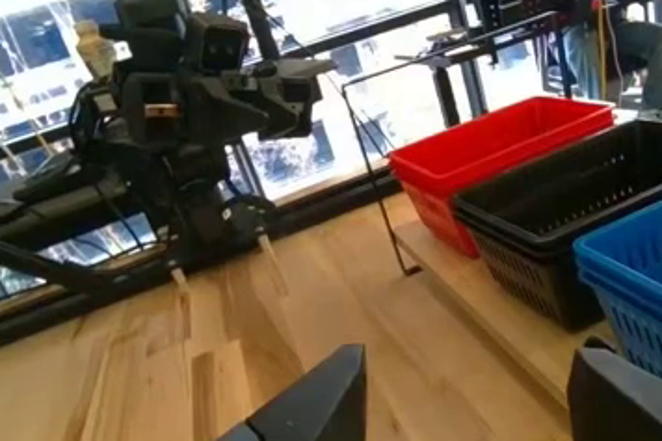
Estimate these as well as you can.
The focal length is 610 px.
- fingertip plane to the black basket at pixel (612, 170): 0.329 m
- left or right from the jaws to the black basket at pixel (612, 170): Right
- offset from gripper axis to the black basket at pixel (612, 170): 0.129 m right and 0.031 m down
